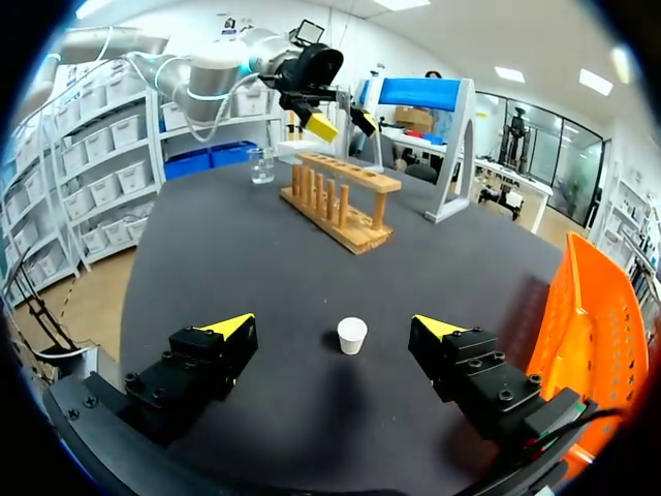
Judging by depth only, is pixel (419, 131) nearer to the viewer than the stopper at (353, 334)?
No
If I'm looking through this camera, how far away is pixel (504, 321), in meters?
Around 0.169 meters
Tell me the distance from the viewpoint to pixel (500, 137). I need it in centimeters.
Around 382.3 centimeters
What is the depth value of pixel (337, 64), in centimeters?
Around 24.9 centimeters
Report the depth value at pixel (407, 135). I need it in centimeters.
Around 206.0 centimeters
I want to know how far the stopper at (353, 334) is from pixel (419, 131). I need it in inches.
Around 139.9 inches
